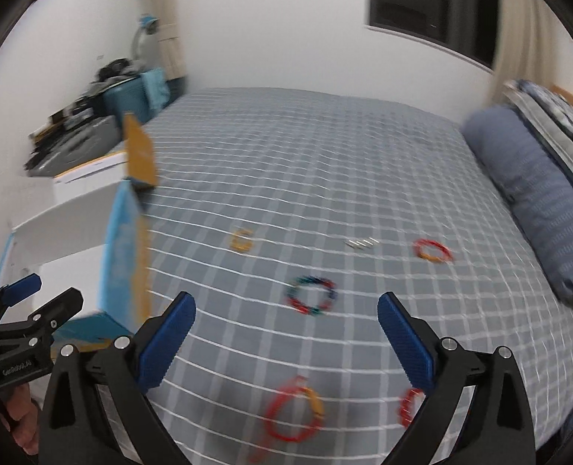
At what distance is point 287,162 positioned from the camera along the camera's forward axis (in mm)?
569

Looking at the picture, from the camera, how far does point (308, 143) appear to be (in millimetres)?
661

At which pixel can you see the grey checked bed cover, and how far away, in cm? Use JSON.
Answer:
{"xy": [320, 157], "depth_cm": 59.4}

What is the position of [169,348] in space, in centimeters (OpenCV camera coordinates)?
(-4.7, 4.7, 7.5)

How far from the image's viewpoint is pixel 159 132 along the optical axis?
75.4 centimetres

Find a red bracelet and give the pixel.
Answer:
(432, 250)

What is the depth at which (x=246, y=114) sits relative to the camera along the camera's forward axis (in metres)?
0.827

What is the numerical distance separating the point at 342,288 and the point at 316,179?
0.954 ft

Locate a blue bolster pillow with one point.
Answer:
(529, 191)

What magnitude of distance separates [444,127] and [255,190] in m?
0.932

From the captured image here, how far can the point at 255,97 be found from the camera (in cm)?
91.2

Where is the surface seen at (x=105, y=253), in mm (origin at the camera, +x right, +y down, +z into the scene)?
(-199, 24, 193)

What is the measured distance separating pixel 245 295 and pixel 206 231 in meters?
0.145

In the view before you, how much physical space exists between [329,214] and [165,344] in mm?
383

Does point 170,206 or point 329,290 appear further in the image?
point 170,206

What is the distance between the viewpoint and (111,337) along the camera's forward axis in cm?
18.0

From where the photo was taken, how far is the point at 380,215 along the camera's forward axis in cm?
42.9

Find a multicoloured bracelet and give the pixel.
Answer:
[313, 295]

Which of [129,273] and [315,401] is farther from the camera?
[129,273]

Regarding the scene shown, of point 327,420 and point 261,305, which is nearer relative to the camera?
point 327,420

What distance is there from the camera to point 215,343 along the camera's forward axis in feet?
0.820
